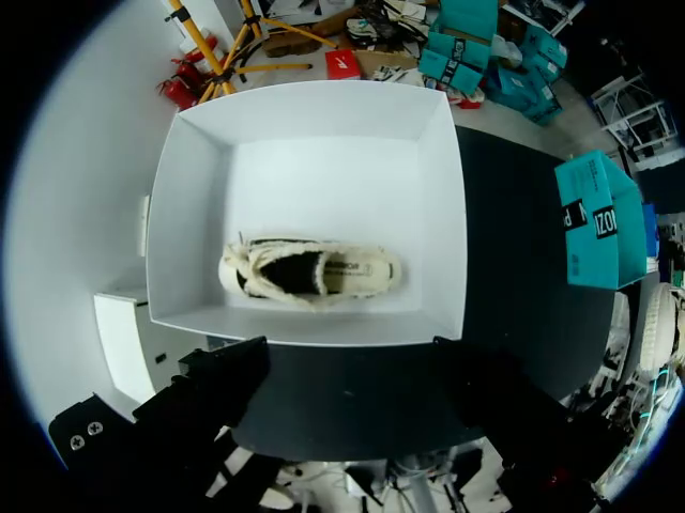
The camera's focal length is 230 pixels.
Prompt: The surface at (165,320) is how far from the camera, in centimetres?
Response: 22.0 centimetres from the camera.

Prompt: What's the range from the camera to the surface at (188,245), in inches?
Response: That's 11.4 inches.

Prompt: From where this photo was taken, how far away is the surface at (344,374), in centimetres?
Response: Roughly 34.5 centimetres from the viewpoint.

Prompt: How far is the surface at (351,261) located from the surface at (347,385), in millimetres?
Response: Looks like 212 millimetres.

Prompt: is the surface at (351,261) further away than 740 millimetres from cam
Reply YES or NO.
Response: NO

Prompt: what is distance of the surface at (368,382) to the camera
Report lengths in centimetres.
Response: About 34.5 centimetres from the camera.

